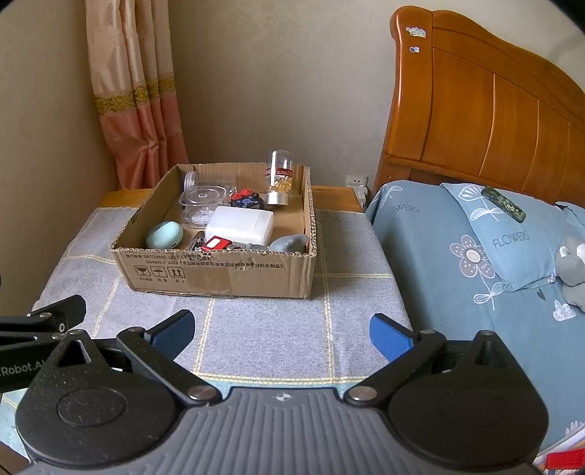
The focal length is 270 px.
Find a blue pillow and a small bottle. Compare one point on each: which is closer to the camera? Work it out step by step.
Blue pillow: pixel (521, 251), depth ≈ 50.8 cm
Small bottle: pixel (279, 164), depth ≈ 44.4 cm
Comparison: 44.4 < 50.8
Answer: small bottle
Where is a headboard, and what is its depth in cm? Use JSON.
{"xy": [482, 109], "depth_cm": 65.2}
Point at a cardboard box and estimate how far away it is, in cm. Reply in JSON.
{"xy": [177, 271], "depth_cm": 30.7}
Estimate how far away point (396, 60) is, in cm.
64.1
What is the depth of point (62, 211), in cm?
53.7
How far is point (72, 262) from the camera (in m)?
0.358
